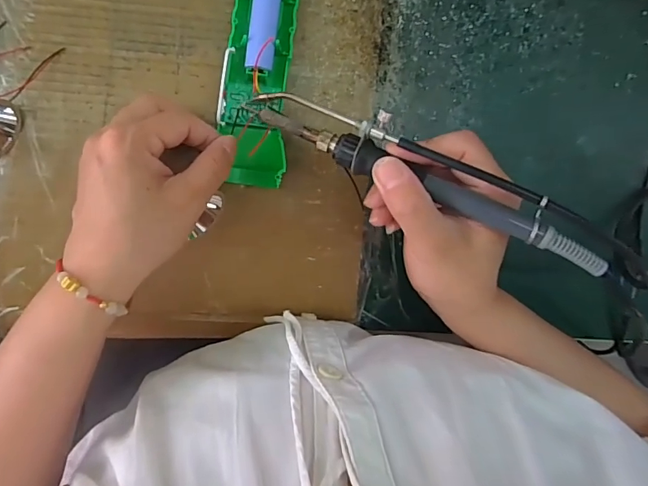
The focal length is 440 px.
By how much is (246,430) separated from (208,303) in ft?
0.41

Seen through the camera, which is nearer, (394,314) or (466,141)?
(466,141)

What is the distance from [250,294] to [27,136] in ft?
0.61

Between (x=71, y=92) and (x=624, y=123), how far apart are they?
0.40m

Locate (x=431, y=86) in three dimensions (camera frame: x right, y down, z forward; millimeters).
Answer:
(77, -116, 320)

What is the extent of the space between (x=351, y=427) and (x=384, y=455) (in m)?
0.02

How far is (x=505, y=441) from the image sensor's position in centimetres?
22.1

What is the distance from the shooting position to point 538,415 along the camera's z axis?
0.23 metres

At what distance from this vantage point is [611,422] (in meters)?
0.24

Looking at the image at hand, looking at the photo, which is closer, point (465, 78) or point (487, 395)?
point (487, 395)

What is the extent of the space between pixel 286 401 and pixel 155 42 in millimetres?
237

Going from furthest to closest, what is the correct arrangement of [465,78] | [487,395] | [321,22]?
[465,78], [321,22], [487,395]

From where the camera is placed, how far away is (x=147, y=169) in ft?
0.72

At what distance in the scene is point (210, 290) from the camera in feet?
1.04

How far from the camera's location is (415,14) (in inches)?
12.06

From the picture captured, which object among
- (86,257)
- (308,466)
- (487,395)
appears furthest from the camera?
(487,395)

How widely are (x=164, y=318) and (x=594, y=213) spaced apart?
32.5 centimetres

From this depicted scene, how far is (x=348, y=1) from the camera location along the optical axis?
292mm

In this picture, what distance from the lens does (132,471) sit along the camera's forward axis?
0.658 feet

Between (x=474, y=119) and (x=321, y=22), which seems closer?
(x=321, y=22)

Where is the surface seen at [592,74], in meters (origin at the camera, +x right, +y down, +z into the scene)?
(0.195, -0.125, 0.330)

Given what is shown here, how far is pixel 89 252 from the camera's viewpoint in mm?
216

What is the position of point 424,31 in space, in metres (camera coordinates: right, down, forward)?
(0.071, -0.153, 0.310)
